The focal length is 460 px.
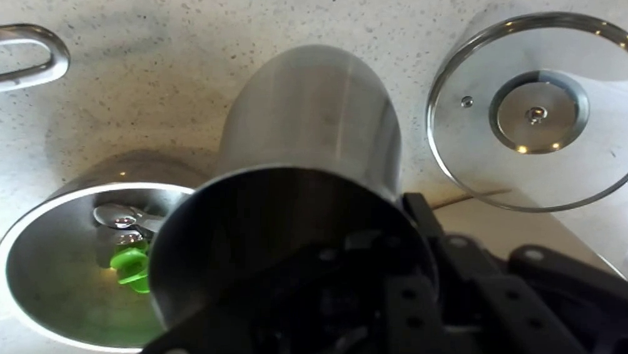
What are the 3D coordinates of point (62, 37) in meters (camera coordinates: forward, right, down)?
(0.295, -0.162, -0.089)

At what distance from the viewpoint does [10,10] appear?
0.278m

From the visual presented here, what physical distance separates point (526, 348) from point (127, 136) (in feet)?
1.084

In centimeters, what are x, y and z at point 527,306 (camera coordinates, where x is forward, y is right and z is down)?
(9.4, 4.4, 2.6)

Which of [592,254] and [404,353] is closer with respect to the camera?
[404,353]

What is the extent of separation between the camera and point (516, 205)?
1.335 ft

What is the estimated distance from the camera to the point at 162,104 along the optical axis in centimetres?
34.0

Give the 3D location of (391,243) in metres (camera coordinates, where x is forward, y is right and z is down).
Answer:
(0.128, 0.022, 0.018)

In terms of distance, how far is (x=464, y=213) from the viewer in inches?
17.89

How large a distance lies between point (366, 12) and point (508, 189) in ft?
0.753

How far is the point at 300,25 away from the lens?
0.323 metres

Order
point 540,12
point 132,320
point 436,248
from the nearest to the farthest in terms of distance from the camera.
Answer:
point 436,248
point 540,12
point 132,320

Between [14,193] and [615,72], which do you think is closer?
[615,72]

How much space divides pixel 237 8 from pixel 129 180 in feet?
0.439

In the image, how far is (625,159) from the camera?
0.357 meters

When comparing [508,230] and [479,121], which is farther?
[508,230]

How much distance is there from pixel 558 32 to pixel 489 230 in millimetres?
191

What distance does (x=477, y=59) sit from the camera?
352 mm

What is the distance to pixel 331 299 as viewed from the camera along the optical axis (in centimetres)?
12.0

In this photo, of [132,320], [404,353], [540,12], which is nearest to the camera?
[404,353]

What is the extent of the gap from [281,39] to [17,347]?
435mm

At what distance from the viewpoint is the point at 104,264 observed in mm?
405
